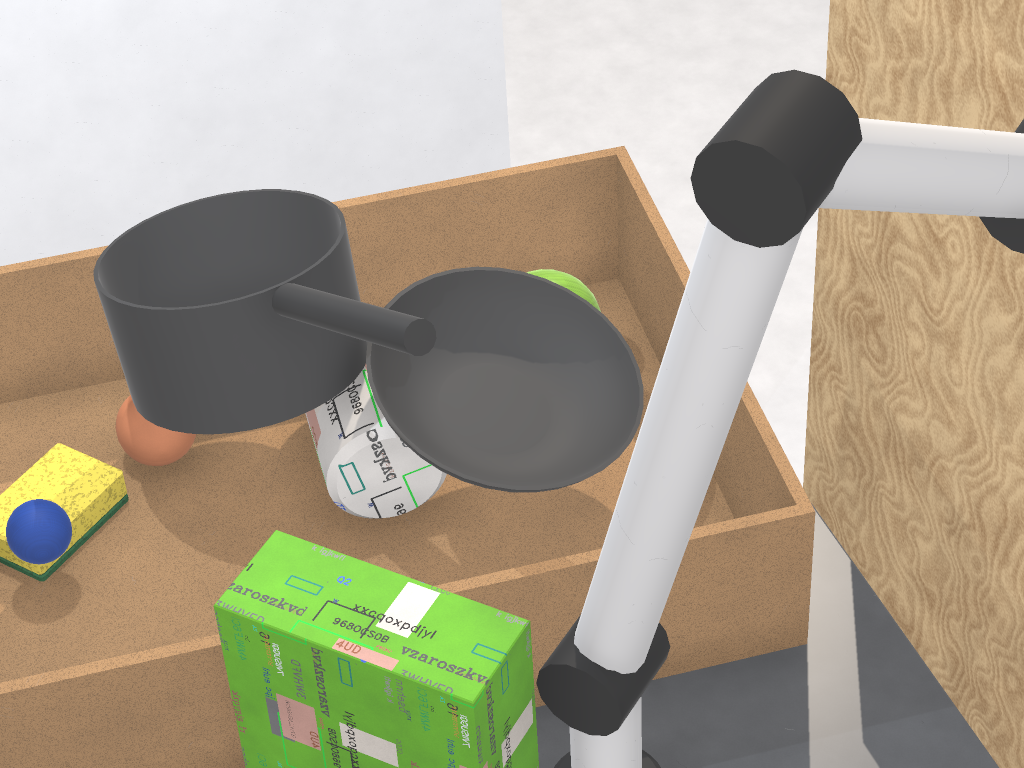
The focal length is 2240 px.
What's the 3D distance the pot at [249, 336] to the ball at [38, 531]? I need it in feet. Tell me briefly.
The real-world distance between the pot at [249, 336] and the ball at [38, 531] is approximately 0.6ft.
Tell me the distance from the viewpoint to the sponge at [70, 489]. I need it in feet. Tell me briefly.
The estimated depth of the sponge at [70, 489] from the camera is 5.0ft.
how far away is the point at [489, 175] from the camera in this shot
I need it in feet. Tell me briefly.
The distance from the camera to the point at [489, 175] is 5.4ft.
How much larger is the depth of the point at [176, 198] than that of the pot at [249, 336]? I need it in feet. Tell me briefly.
Relative to the pot at [249, 336], the point at [176, 198] is further back by 1.7ft.
